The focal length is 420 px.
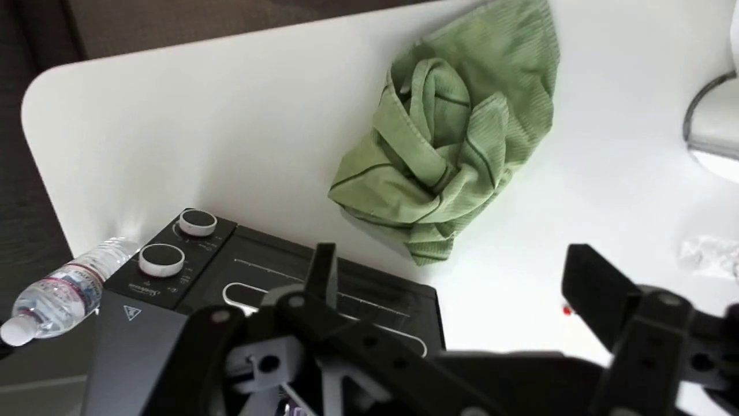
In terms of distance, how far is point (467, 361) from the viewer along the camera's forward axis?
94mm

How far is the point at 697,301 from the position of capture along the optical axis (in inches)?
24.17

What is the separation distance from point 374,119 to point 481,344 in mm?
379

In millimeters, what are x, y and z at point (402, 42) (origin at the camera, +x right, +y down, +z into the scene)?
(37, -205, 516)

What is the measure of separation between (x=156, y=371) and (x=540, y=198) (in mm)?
501

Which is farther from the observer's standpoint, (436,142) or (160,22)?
(160,22)

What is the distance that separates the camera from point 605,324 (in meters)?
0.133

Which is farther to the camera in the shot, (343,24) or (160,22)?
(160,22)

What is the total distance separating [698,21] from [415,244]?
428 mm

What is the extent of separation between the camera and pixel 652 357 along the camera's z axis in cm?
8.6

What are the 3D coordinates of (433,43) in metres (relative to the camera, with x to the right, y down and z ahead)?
(0.073, -0.199, 0.503)

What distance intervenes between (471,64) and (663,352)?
48.1cm

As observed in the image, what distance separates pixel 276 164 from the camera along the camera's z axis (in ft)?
1.855

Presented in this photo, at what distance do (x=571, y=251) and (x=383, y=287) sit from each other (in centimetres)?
41.6

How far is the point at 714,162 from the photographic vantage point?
0.537 meters

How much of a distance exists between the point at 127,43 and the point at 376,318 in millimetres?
1229

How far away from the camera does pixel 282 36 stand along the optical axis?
518 millimetres

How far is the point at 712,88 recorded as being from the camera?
0.522 meters

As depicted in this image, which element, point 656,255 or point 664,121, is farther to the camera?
point 656,255

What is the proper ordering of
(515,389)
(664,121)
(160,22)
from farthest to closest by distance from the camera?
(160,22)
(664,121)
(515,389)

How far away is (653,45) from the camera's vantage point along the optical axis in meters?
0.510

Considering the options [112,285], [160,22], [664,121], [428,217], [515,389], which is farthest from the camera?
[160,22]

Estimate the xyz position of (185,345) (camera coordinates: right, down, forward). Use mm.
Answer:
(-42, 31, 96)
